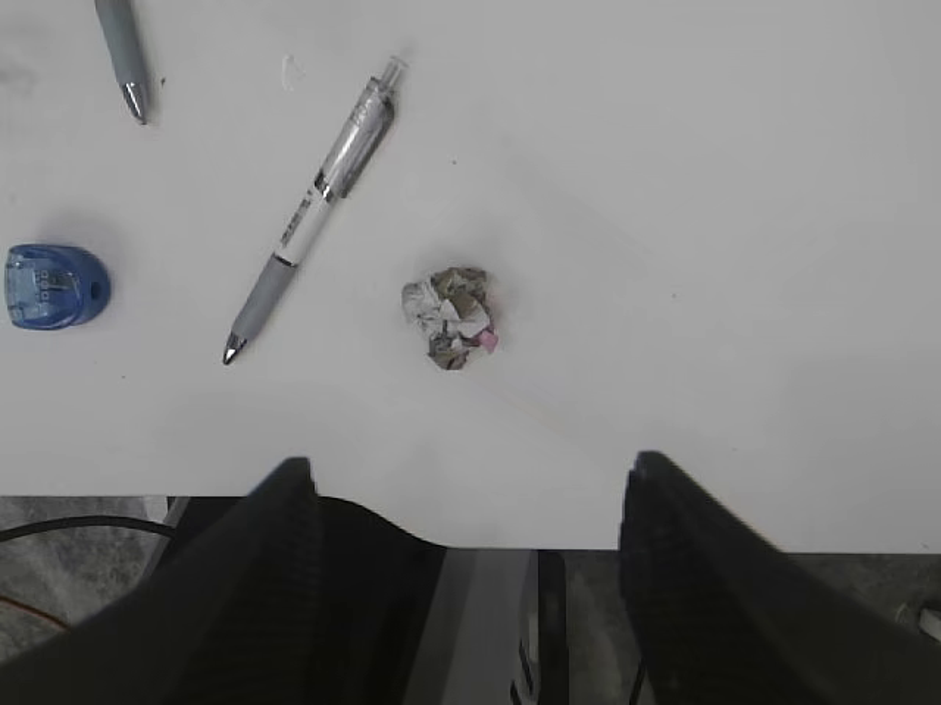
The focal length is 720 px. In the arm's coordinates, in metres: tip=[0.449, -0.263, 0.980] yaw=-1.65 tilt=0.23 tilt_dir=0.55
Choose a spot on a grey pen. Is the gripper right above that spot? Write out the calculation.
Grey pen: at (374, 110)
Spot straight below the gripper: (520, 278)
Offset right in the image ≈ -0.060 m
Offset up in the image ≈ 0.068 m
Image right, in the arm's axes = (cos(yaw), sin(yaw)) = (cos(-1.65), sin(-1.65)) = (-0.079, -0.997)
Image up, in the arm's axes = (-sin(yaw), cos(yaw)) = (0.997, -0.079)
Move = offset right × image right + offset up × image up = -0.060 × (-0.079, -0.997) + 0.068 × (0.997, -0.079) = (0.073, 0.054) m
New position = tip + move = (0.449, -0.263) + (0.073, 0.054) = (0.522, -0.209) m
Length of the move = √(0.073² + 0.054²) = 0.091 m
Lined up (within 0.02 m)? 0.091 ≥ 0.02, so no
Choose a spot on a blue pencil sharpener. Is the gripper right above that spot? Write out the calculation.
Blue pencil sharpener: at (56, 282)
Spot straight below the gripper: (520, 278)
Offset right in the image ≈ -0.197 m
Offset up in the image ≈ -0.004 m
Image right, in the arm's axes = (cos(yaw), sin(yaw)) = (cos(-1.65), sin(-1.65)) = (-0.079, -0.997)
Image up, in the arm's axes = (-sin(yaw), cos(yaw)) = (0.997, -0.079)
Move = offset right × image right + offset up × image up = -0.197 × (-0.079, -0.997) + (-0.004) × (0.997, -0.079) = (0.012, 0.197) m
New position = tip + move = (0.449, -0.263) + (0.012, 0.197) = (0.461, -0.066) m
Length of the move = √(0.012² + 0.197²) = 0.197 m
Lined up (within 0.02 m)? 0.197 ≥ 0.02, so no
